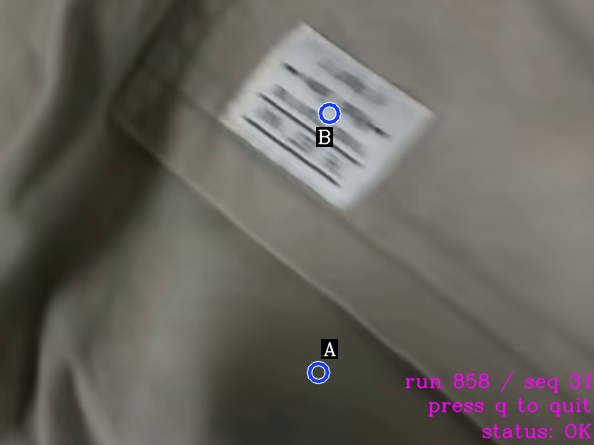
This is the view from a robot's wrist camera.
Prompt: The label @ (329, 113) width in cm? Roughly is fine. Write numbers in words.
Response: three centimetres

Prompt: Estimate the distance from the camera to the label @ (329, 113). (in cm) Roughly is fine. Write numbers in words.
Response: twenty-two centimetres

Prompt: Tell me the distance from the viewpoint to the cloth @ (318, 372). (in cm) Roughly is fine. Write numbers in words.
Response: twenty-one centimetres

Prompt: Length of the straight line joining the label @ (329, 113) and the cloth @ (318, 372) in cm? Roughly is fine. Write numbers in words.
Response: five centimetres

